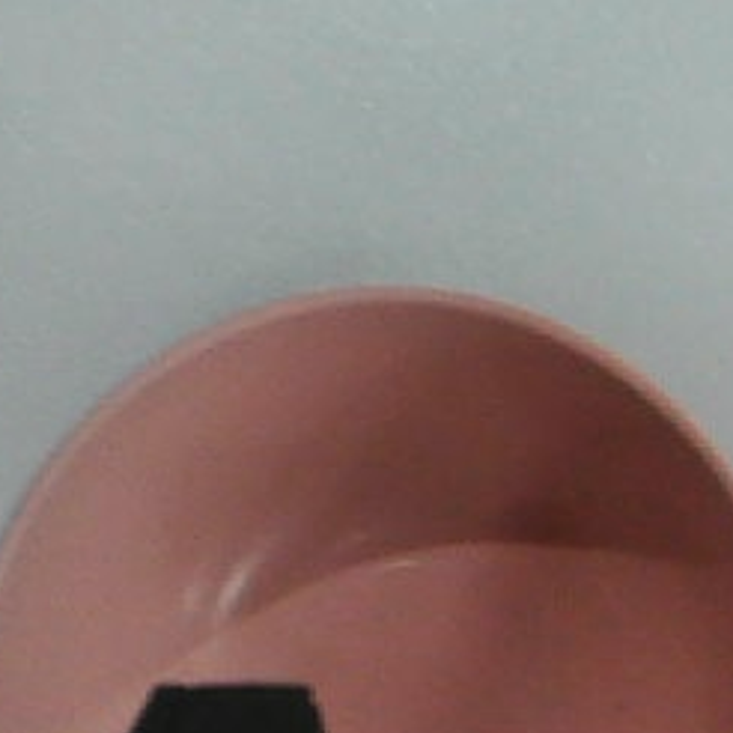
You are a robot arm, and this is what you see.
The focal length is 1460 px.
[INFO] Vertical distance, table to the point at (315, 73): 0 cm.
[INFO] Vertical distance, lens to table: 29 cm.
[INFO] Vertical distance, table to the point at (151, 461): 4 cm.
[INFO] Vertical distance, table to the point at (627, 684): 2 cm.
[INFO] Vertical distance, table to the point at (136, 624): 2 cm.
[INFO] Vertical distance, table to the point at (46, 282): 0 cm.
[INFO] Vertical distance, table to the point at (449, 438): 3 cm.
